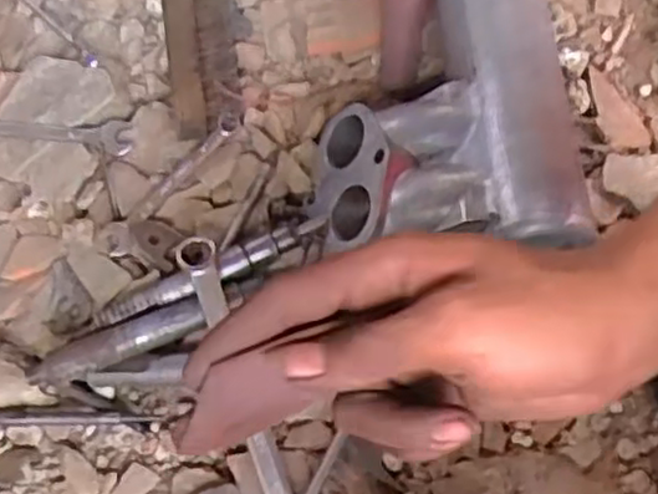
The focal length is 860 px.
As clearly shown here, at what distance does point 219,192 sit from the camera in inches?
22.97

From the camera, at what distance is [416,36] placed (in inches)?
24.39

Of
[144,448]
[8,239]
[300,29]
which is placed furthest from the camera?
[300,29]

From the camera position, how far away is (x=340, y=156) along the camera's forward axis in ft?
1.914

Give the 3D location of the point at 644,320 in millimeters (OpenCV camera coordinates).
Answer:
(104, 24, 288)

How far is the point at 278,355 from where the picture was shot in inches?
11.74

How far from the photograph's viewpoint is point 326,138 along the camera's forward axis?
58.4 cm

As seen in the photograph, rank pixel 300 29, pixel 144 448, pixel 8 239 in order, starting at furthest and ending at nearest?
1. pixel 300 29
2. pixel 8 239
3. pixel 144 448

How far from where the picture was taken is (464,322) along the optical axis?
272mm

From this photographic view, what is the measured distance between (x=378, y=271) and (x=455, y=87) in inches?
11.18

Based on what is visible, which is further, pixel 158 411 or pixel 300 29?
pixel 300 29

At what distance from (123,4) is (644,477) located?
0.499m

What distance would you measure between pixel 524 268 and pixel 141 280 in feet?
1.056

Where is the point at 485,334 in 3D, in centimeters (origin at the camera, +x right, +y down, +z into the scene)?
(4.9, 2.7, 27.1)

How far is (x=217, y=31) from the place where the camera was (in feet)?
2.018

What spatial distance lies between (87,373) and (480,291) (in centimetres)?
31.4

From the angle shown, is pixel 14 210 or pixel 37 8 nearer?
pixel 14 210

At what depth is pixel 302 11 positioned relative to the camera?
2.138 feet

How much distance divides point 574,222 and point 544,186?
0.028m

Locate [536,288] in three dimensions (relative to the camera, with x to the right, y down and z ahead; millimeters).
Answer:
(67, 13, 280)

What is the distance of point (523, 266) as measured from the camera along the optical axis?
284 millimetres

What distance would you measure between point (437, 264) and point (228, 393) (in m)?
0.084
